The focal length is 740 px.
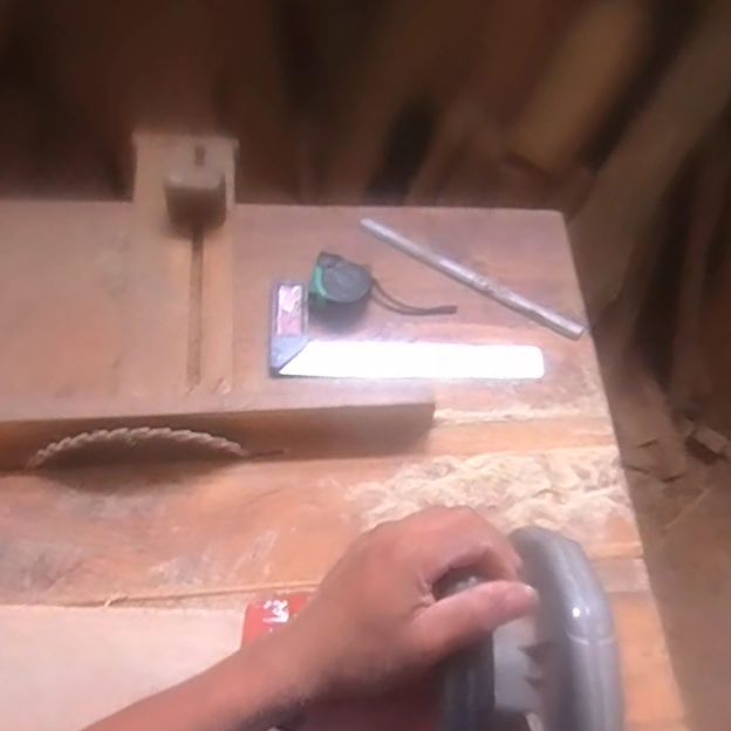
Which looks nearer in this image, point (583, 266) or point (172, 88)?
point (583, 266)

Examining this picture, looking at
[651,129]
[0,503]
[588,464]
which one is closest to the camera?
[0,503]

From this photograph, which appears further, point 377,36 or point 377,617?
point 377,36

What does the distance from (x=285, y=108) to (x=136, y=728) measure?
57.30 inches

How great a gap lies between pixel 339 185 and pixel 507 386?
90.1 cm

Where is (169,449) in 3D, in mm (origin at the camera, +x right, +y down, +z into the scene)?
(-190, 81, 714)

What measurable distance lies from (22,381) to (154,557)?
0.247m

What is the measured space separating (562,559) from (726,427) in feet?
4.696

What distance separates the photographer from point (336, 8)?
5.021 ft

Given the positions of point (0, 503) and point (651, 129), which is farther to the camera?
point (651, 129)

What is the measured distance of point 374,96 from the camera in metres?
1.541

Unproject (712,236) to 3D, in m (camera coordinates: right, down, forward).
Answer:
(0.669, -0.249, 1.422)

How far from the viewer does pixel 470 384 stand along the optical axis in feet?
2.689

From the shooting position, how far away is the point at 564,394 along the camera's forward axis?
0.827 meters

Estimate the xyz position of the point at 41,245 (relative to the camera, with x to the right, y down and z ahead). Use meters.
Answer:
(-0.393, -0.146, 0.895)

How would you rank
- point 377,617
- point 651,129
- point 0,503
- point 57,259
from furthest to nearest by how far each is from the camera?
1. point 651,129
2. point 57,259
3. point 0,503
4. point 377,617

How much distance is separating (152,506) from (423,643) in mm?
425

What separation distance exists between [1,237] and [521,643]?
0.786 metres

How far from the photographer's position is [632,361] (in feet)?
5.263

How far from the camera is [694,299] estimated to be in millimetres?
1510

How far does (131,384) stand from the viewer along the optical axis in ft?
2.493

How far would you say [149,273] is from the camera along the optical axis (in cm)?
86.1

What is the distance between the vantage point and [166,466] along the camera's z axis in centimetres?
73.4
